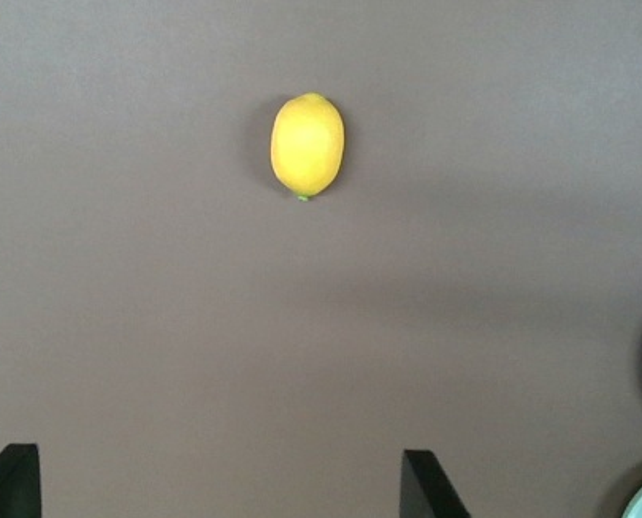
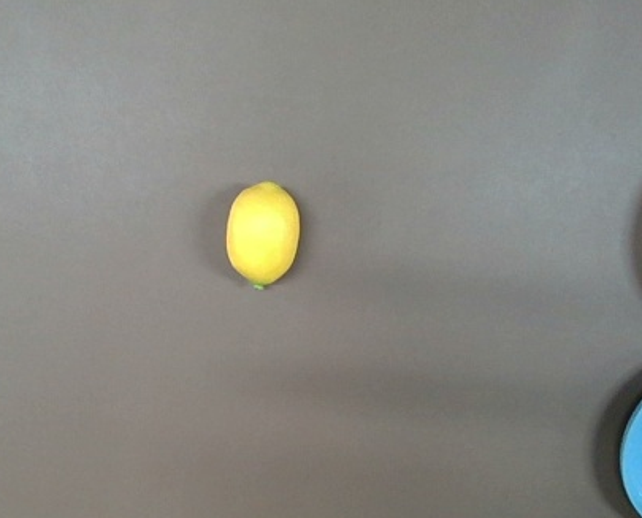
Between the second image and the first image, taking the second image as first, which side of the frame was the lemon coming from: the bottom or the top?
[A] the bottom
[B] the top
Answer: A
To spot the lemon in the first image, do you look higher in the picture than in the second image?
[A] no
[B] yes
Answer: B
